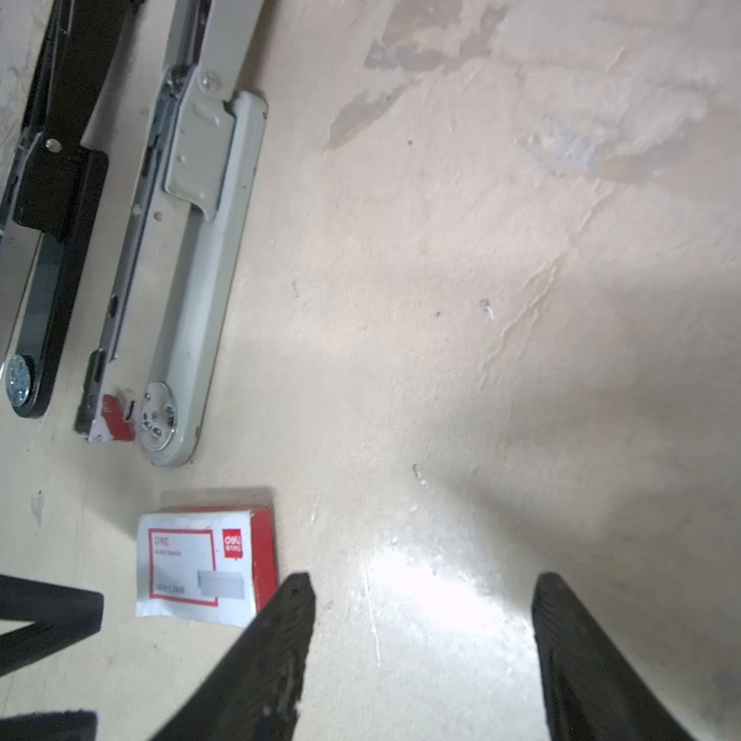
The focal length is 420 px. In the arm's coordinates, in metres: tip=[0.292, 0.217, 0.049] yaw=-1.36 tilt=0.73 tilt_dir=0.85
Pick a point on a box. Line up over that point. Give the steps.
Box: at (205, 549)
Spot straight below the gripper: (472, 556)
Gap right in the picture: about -0.106 m
Gap up in the picture: about -0.010 m
Picture right, in the arm's axes = (cos(yaw), sin(yaw)) = (cos(-1.36), sin(-1.36)) = (0.209, -0.978)
Picture up, in the arm's axes = (-sin(yaw), cos(yaw)) = (0.978, 0.209)
Move = gap right * picture right + gap up * picture up = -0.106 * (0.209, -0.978) + (-0.010) * (0.978, 0.209) = (-0.032, 0.102) m
Target = tip + move = (0.292, 0.217) + (-0.032, 0.102) = (0.260, 0.319) m
Distance to move = sqrt((-0.032)^2 + 0.102^2) = 0.107 m
Lined up before moving (within 0.02 m)? 0.107 >= 0.02, so no
